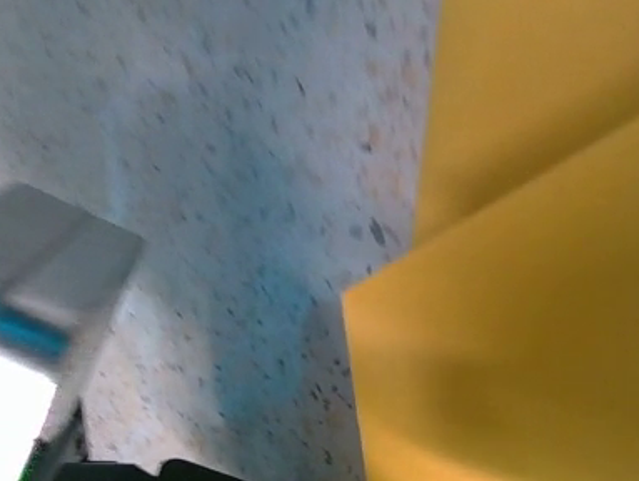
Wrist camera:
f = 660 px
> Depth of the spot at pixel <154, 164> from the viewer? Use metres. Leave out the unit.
0.192
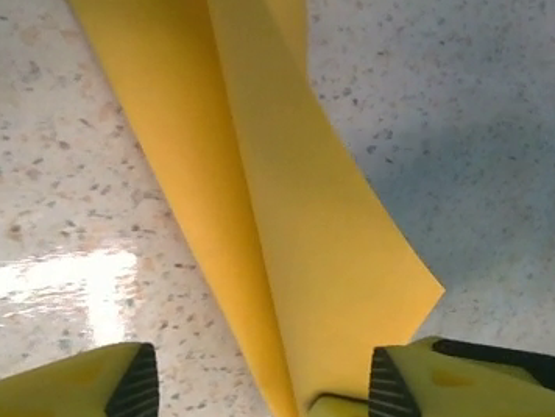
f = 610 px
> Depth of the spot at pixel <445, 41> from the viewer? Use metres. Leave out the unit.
0.225
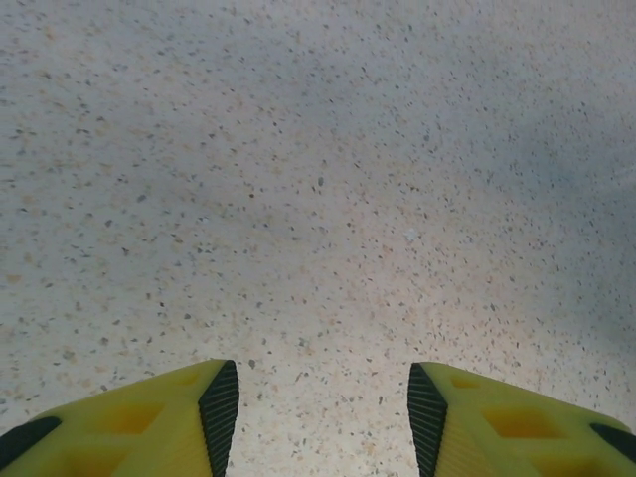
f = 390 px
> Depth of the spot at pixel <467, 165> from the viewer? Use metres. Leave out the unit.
0.264
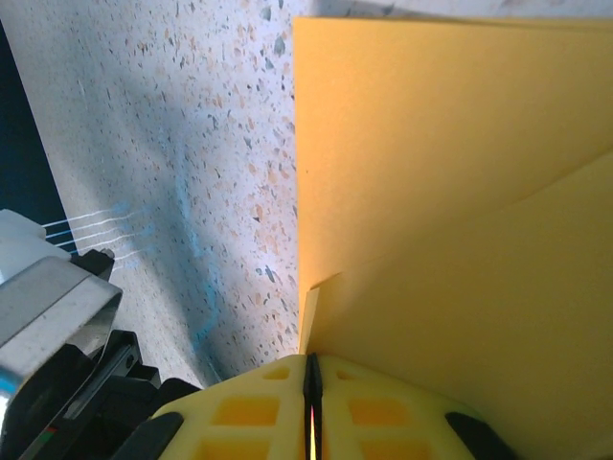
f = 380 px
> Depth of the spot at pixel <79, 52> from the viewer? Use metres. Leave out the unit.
0.197
